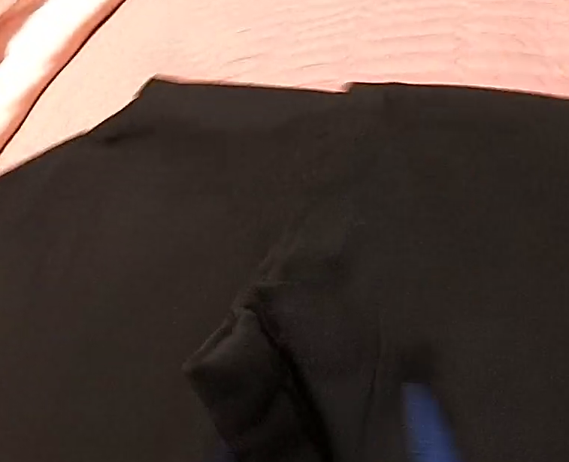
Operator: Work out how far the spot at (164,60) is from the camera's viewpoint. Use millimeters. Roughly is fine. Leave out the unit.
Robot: 427
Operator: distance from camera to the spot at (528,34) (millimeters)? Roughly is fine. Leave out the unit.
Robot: 225
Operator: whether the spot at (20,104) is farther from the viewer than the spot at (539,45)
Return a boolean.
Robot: true
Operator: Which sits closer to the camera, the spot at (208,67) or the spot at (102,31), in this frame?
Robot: spot at (208,67)
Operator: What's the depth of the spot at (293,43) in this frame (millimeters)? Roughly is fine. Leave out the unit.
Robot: 330
